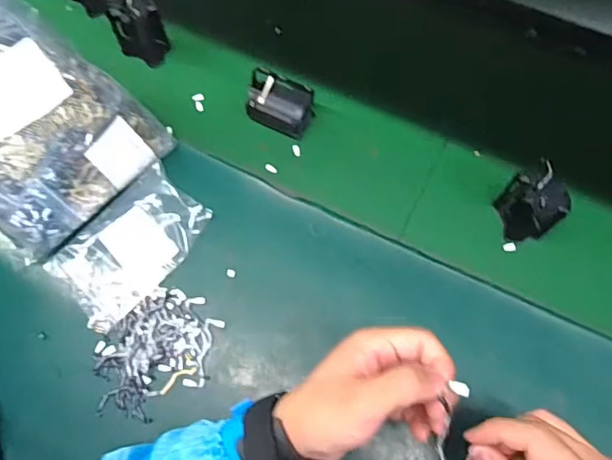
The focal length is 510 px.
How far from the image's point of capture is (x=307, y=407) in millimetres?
331

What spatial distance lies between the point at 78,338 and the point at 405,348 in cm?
30.2

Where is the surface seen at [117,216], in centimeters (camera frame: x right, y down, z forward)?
(-18.9, -1.3, 51.4)

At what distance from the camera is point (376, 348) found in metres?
0.34

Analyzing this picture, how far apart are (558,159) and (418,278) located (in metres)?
0.32

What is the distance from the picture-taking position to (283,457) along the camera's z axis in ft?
1.07

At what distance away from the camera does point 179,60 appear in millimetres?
591

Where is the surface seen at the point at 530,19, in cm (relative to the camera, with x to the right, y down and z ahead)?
(27.0, -25.4, 61.6)

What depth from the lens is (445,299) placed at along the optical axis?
46.2 cm

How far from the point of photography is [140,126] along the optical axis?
19.16 inches

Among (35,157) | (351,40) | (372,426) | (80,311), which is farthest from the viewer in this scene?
(351,40)

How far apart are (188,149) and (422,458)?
369 millimetres

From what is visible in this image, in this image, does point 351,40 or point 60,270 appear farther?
point 351,40

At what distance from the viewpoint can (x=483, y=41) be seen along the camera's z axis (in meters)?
0.67

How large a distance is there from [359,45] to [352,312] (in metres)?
0.47

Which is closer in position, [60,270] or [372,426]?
[372,426]

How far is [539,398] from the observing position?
45.1cm

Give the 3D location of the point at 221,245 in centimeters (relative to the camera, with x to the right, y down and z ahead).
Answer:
(-8.2, 1.5, 49.4)

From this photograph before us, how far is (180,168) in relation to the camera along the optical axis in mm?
520

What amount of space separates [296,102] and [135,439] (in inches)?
13.75

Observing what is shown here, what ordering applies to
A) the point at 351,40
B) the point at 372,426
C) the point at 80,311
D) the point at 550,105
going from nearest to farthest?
the point at 372,426 < the point at 80,311 < the point at 550,105 < the point at 351,40

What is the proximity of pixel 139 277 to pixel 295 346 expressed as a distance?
16.1 cm

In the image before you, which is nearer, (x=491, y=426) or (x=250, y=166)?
(x=491, y=426)
